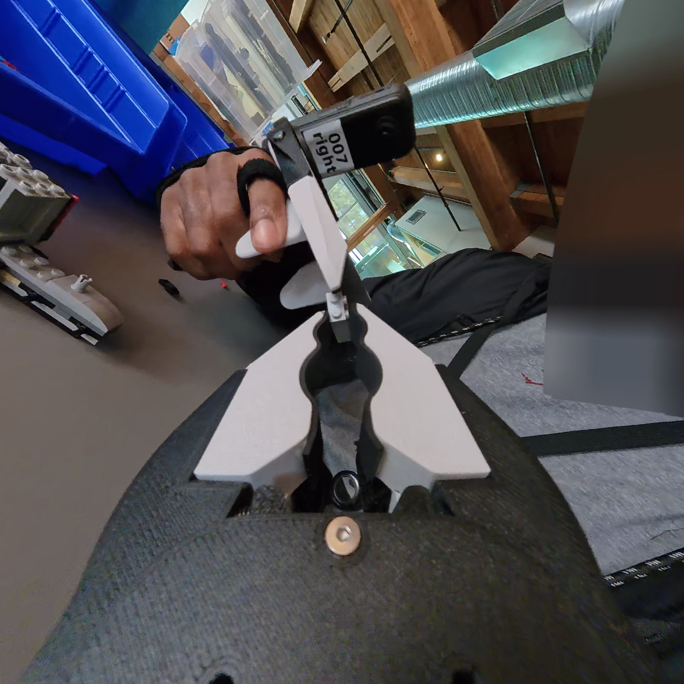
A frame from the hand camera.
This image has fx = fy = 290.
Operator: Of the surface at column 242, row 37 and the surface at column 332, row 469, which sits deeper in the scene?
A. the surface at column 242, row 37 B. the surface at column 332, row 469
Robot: A
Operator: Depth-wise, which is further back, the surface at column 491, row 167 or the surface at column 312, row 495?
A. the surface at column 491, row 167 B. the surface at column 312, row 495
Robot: A
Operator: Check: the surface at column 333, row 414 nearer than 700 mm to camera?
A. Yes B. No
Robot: A
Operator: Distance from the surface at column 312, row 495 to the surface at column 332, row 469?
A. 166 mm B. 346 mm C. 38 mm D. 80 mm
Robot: D
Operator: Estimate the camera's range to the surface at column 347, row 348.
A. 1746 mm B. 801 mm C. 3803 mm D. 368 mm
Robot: D
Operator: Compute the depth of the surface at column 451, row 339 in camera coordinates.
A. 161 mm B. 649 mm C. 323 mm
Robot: C
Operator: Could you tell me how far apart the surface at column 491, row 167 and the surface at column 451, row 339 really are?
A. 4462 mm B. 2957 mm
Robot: A
